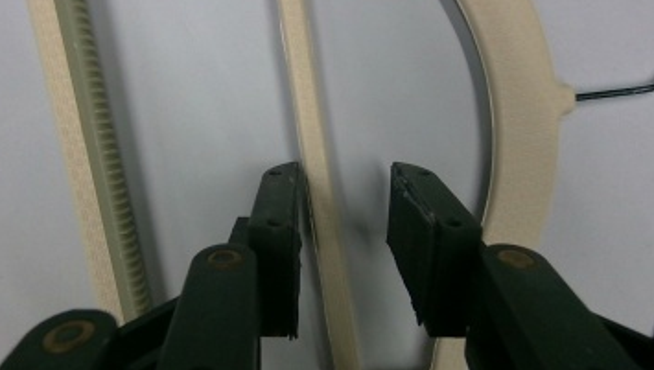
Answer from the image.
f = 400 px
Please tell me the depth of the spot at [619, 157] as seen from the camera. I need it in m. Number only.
0.116
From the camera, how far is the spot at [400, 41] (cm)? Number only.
10.4
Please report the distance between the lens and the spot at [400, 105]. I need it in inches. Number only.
4.2
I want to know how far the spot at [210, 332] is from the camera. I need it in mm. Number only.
49
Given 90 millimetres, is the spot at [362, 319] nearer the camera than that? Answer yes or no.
No.
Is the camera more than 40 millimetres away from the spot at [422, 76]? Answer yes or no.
Yes.
